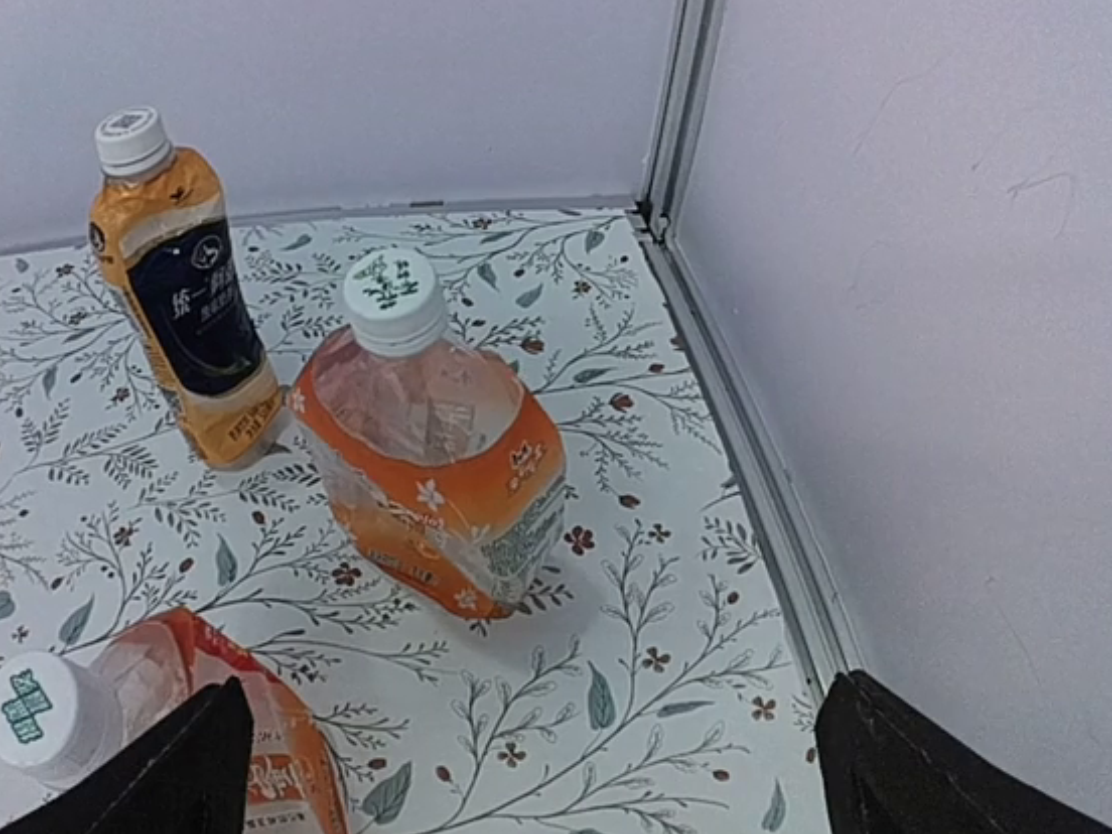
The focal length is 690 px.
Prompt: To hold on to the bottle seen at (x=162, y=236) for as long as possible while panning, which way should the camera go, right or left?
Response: left

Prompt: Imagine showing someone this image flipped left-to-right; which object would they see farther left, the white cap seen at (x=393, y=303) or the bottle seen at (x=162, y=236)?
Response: the white cap

